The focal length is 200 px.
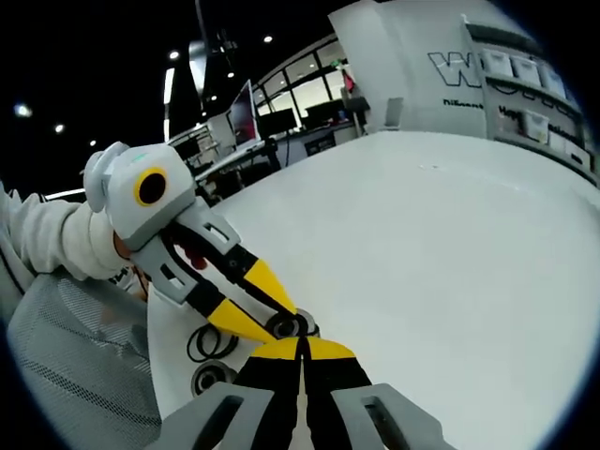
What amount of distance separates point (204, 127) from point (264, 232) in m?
5.131

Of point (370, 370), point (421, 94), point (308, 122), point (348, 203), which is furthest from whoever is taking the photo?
point (308, 122)

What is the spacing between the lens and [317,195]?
1.209 feet

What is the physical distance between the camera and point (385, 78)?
1.546 meters

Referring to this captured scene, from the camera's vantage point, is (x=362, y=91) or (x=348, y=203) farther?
(x=362, y=91)

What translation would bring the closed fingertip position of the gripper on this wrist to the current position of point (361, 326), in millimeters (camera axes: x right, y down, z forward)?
(41, 9, 14)

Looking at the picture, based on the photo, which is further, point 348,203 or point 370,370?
point 348,203

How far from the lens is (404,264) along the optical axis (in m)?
0.173

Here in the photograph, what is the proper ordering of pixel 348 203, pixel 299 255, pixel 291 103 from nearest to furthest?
pixel 299 255, pixel 348 203, pixel 291 103

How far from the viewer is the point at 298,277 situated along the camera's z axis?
20.7 centimetres

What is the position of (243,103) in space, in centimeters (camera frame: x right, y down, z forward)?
(-22.6, -50.2, 60.5)

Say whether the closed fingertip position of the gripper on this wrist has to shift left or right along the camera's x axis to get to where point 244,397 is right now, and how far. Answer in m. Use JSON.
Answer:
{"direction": "left", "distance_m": 0.023}

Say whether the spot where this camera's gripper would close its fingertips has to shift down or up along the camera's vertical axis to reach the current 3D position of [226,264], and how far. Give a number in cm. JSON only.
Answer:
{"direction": "up", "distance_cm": 4.0}

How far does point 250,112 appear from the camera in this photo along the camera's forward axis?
22.33 inches

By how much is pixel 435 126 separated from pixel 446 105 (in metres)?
0.279

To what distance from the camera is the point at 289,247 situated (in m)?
0.257

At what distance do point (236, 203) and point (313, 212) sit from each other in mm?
257

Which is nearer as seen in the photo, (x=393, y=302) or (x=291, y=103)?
(x=393, y=302)

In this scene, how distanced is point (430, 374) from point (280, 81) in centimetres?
457.4

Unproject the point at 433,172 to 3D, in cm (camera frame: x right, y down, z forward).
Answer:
(25.3, -12.3, 31.1)

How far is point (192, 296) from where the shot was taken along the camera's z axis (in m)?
0.122

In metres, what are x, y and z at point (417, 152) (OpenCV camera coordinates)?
(0.306, -0.225, 0.434)

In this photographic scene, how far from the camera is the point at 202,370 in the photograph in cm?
11.8

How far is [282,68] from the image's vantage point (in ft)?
9.574

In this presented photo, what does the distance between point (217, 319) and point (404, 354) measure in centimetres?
13.2

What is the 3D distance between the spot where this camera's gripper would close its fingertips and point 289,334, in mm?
17

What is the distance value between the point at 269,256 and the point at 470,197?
0.308 meters
